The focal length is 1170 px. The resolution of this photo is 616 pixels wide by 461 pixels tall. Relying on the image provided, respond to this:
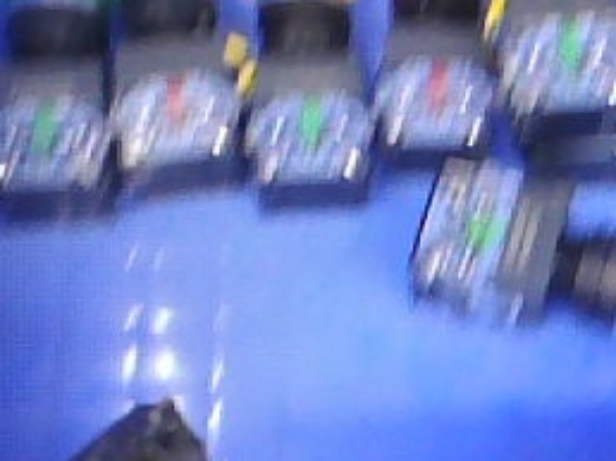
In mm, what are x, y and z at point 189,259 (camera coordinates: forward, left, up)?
(363, 35, -9)

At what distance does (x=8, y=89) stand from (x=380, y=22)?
0.116 metres

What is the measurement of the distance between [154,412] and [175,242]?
252 mm

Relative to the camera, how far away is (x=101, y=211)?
35.8cm

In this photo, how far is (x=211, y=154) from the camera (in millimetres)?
348

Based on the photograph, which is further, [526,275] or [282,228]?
[282,228]

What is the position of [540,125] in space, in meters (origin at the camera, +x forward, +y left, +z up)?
(0.322, -0.065, 0.029)

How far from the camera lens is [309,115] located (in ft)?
1.132

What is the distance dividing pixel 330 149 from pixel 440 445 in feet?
0.300

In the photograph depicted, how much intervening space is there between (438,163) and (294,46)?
0.055 metres

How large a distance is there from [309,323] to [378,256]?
29 millimetres

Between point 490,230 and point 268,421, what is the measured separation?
84mm

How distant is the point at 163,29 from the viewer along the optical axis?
0.355 meters

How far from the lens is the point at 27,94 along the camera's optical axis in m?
0.347

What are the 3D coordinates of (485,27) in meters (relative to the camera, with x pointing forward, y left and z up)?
(0.340, -0.052, 0.060)

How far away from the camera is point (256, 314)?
355 millimetres

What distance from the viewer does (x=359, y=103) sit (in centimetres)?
34.8

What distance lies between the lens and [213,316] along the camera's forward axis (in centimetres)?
35.7

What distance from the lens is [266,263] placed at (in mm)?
360

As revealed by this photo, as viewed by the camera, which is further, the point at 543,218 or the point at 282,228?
the point at 282,228

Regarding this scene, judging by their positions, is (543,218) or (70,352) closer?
(543,218)
